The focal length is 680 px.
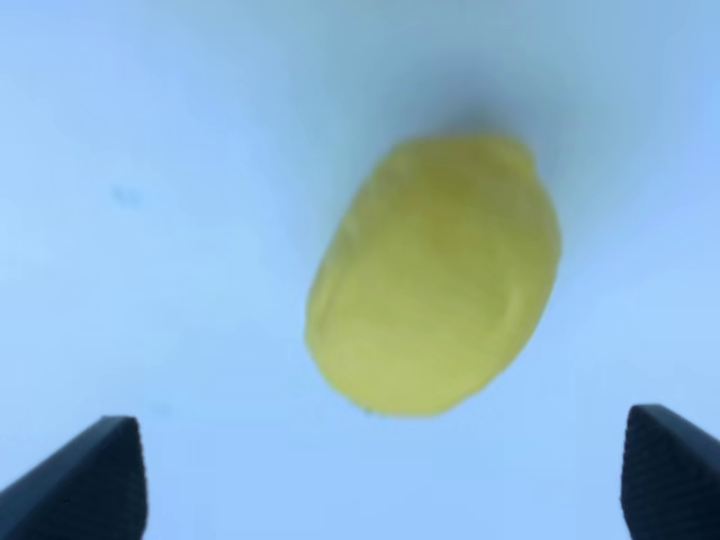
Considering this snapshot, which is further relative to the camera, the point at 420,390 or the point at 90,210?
the point at 90,210

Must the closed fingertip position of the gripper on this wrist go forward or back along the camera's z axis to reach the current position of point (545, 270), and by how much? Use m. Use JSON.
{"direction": "forward", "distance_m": 0.072}

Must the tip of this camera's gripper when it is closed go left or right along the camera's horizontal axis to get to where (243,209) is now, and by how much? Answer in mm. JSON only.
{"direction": "left", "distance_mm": 44}

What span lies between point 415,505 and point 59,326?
0.532 feet

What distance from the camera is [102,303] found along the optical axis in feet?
0.846

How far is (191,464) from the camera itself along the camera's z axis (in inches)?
11.15

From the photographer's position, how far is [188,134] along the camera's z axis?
0.761ft

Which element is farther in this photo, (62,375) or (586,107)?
(62,375)

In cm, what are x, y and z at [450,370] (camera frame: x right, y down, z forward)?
(2.5, 2.8, 19.4)

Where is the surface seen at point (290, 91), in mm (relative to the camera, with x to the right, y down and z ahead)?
(-24, -59, 225)

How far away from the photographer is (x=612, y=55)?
21.7 cm

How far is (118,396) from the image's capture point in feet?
0.888

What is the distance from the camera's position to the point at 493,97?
22.3 centimetres

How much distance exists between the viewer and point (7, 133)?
0.763 ft

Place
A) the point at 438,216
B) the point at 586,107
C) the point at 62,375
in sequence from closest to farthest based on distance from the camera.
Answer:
the point at 438,216, the point at 586,107, the point at 62,375

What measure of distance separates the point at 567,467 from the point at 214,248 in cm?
16.8

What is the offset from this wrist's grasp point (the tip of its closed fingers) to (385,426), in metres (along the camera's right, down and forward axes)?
(0.007, 0.033, 0.157)

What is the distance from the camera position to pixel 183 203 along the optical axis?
0.242 m

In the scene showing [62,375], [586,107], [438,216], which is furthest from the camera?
[62,375]

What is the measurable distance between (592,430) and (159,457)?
17.5cm

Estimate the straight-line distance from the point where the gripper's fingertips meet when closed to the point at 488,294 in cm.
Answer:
7.6

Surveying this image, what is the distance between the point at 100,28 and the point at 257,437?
162 millimetres

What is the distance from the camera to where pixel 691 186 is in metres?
0.233

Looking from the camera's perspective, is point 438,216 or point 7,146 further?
point 7,146

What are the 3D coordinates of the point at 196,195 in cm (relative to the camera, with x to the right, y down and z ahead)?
(-5.8, -2.7, 24.0)

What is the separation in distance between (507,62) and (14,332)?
0.205 m

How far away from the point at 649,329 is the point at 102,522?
0.212 meters
